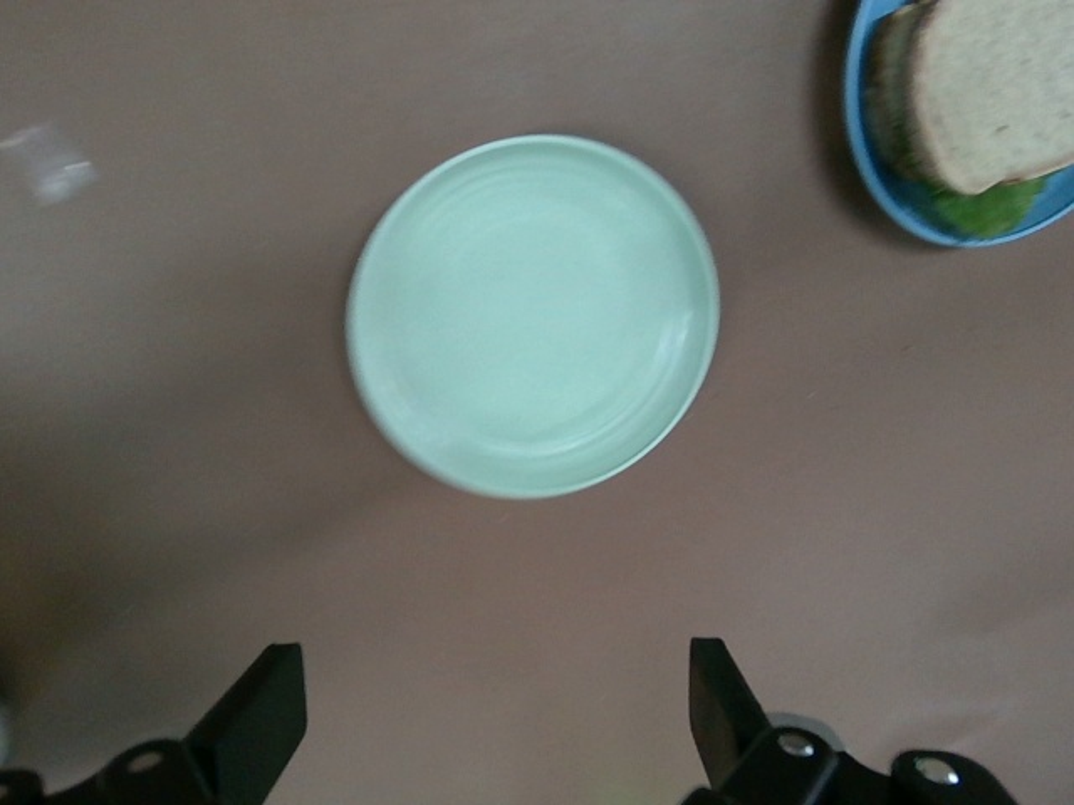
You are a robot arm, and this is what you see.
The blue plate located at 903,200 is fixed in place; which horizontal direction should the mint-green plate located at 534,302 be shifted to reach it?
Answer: right
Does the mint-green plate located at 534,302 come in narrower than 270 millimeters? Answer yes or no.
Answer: Yes
